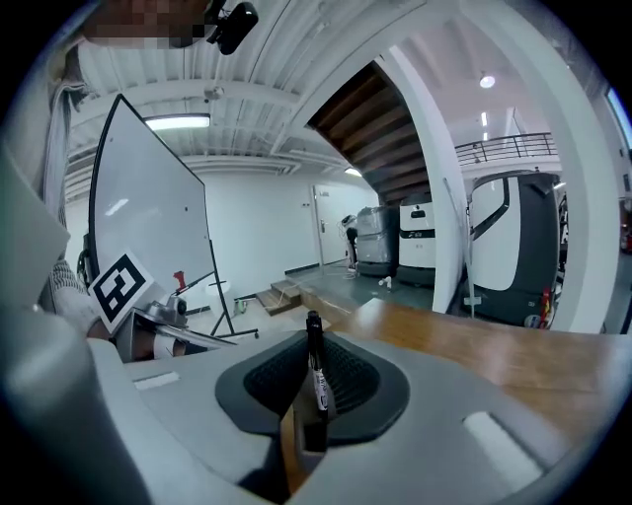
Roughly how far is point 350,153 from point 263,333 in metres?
2.90

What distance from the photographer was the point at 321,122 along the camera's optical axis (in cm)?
170.2

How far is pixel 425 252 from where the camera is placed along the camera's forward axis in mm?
1413

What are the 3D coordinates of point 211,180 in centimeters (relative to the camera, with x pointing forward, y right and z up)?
(225.0, -191.7, 138.8)

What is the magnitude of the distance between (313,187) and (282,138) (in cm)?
150.8

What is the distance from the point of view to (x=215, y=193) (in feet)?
7.62

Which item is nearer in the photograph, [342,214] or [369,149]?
[369,149]

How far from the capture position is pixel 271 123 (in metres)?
1.79

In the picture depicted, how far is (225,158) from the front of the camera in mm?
1949

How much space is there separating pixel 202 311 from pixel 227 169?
2.58 meters

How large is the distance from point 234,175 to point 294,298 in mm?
2532

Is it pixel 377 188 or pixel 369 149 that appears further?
pixel 377 188

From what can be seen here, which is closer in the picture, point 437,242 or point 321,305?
point 437,242

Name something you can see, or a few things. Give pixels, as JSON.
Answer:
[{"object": "black pen", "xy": [316, 376]}]

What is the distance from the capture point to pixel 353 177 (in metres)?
3.93

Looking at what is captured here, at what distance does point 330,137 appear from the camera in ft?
6.33

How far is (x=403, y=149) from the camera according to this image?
5.576 feet

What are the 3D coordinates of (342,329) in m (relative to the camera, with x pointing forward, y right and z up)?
(0.416, 0.078, -0.223)
